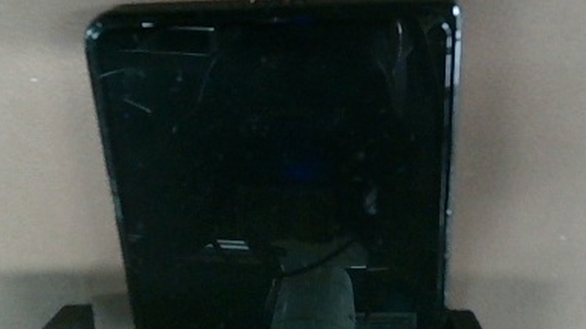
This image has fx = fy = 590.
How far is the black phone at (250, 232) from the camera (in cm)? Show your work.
Real span ≈ 6.9 cm
Edge pixels: (119, 232), (444, 232)
Span in the image = 444 - 119 = 325 px
Depth = focal length * real span / span in the image = 590 * 6.9 / 325 = 12.5 cm
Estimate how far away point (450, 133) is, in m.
0.117
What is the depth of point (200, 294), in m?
0.130
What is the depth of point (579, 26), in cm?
11.8
